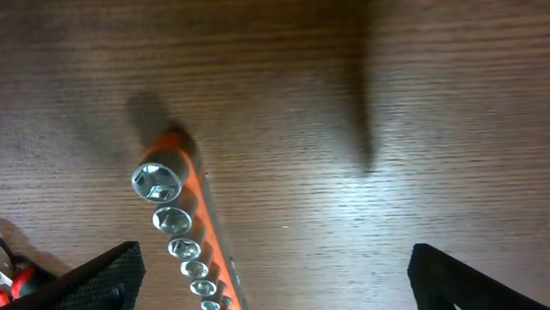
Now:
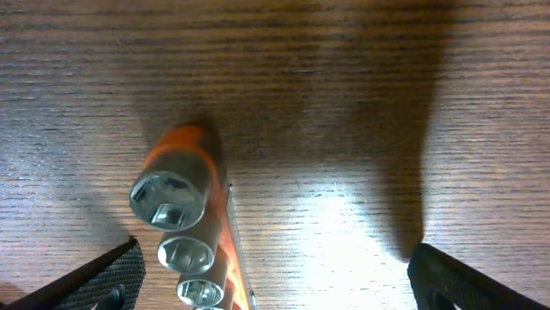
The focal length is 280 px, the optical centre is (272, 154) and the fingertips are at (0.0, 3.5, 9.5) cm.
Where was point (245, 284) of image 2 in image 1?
[223, 250]
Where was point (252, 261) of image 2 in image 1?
[229, 233]
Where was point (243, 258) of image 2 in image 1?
[221, 230]
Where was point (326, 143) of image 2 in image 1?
[276, 141]
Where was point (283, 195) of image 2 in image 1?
[246, 179]
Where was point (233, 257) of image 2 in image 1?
[209, 225]
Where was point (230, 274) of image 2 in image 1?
[208, 238]
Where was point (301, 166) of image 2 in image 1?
[257, 158]
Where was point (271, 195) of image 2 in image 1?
[236, 180]
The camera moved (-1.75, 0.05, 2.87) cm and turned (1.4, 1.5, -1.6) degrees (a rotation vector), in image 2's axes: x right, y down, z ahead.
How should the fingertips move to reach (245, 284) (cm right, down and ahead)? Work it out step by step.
In image 1: (223, 250)
Lens distortion: small
Without the rotation = (223, 250) rotated by (-1.4, -1.5, 1.6) degrees = (212, 257)
Disparity in x = 212 - 245 = -33 px
Pixels from centre = 212 - 272 = -60 px
Depth = (focal length * move right - pixels from centre * move ahead) / disparity = (280 * (-1.75) - (-60) * 2.87) / (-33) = (-490 - (-172.2)) / (-33) = -317.8 / (-33) = 9.6 cm
Right of the camera = (x - centre x) * depth / focal length = (245 - 272) * 9.6 / 280 = -0.9 cm
Down from the camera = (y - centre y) * depth / focal length = (284 - 154) * 9.6 / 280 = 4.5 cm
Offset = (right, down, depth) - fingertips = (-0.9, 4.5, 9.6) - (0.0, 3.5, 9.5) = (-0.9, 1.0, 0.1) cm
Would the fingertips close on that exact spot? maybe
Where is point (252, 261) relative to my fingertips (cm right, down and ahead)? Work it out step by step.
In image 1: (229, 233)
Lens distortion: small
Without the rotation = (229, 233) rotated by (-1.4, -1.5, 1.6) degrees = (219, 239)
Disparity in x = 219 - 252 = -33 px
Pixels from centre = 219 - 272 = -53 px
Depth = (focal length * move right - pixels from centre * move ahead) / disparity = (280 * (-1.75) - (-53) * 2.87) / (-33) = (-490 - (-152.11)) / (-33) = -337.89 / (-33) = 10.2 cm
Right of the camera = (x - centre x) * depth / focal length = (252 - 272) * 10.2 / 280 = -0.7 cm
Down from the camera = (y - centre y) * depth / focal length = (261 - 154) * 10.2 / 280 = 3.9 cm
Offset = (right, down, depth) - fingertips = (-0.7, 3.9, 10.2) - (0.0, 3.5, 9.5) = (-0.7, 0.4, 0.7) cm
Would the fingertips close on that exact spot? yes
